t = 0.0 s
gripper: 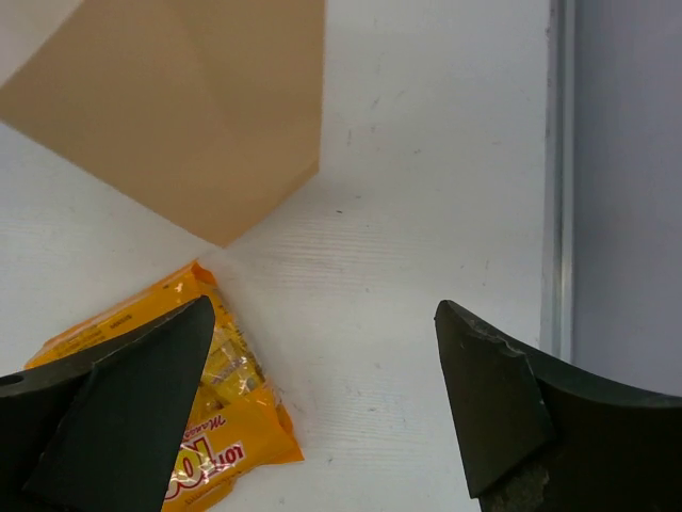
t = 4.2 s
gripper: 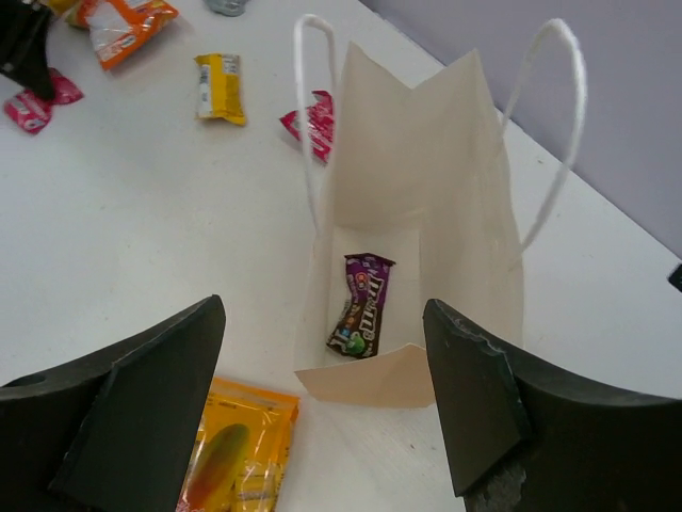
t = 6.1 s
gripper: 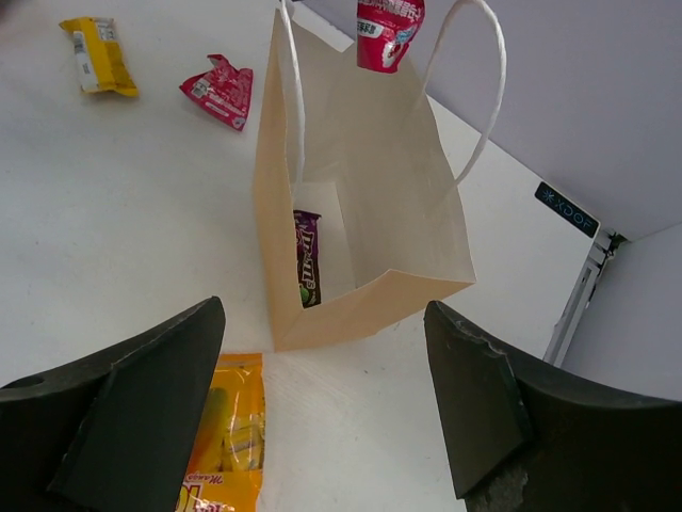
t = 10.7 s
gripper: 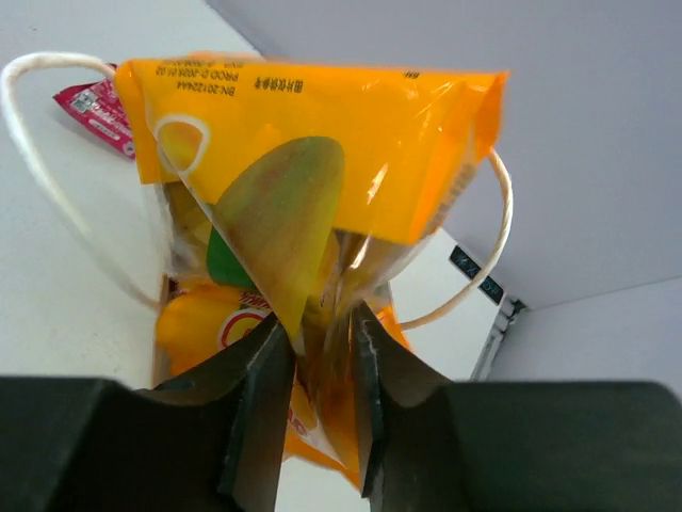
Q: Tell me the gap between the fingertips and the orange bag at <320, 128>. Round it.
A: 6 cm
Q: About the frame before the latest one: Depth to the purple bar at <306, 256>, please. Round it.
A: 50 cm
